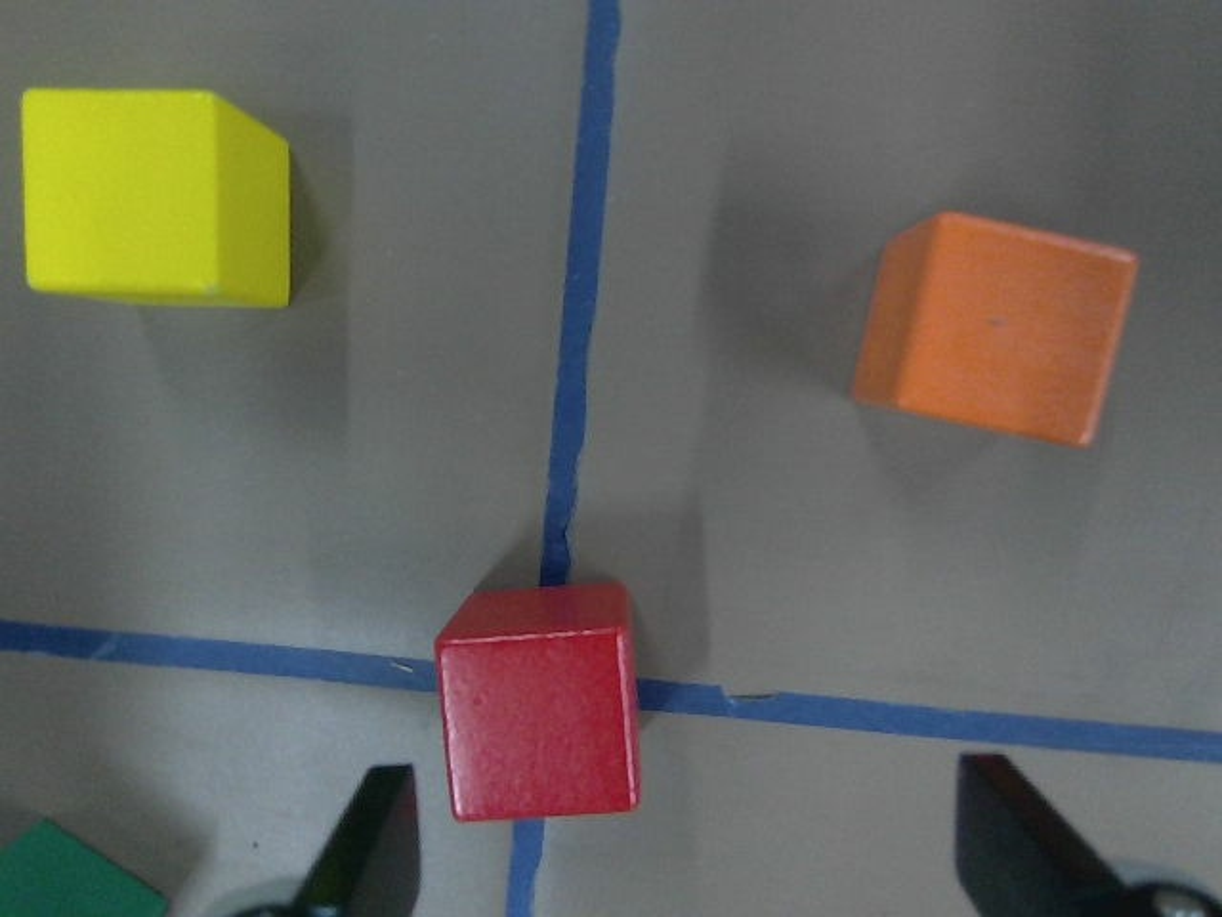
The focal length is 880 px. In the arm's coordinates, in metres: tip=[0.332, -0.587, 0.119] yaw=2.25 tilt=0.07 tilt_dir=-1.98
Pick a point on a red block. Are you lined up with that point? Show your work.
Red block: pixel (537, 677)
Where the gripper would land: (668, 639)
Offset right in the image ≈ -0.034 m
Offset up in the image ≈ 0.003 m
Image right, in the arm's axes = (cos(yaw), sin(yaw)) = (cos(2.25), sin(2.25)) = (-0.628, 0.778)
Image up, in the arm's axes = (-sin(yaw), cos(yaw)) = (-0.778, -0.628)
Move = offset right × image right + offset up × image up = -0.034 × (-0.628, 0.778) + 0.003 × (-0.778, -0.628) = (0.019, -0.028) m
Goal = tip + move = (0.332, -0.587) + (0.019, -0.028) = (0.351, -0.615) m
Distance to move = √(0.019² + (-0.028)²) = 0.034 m
Lined up (within 0.02 m)? 0.034 ≥ 0.02, so no
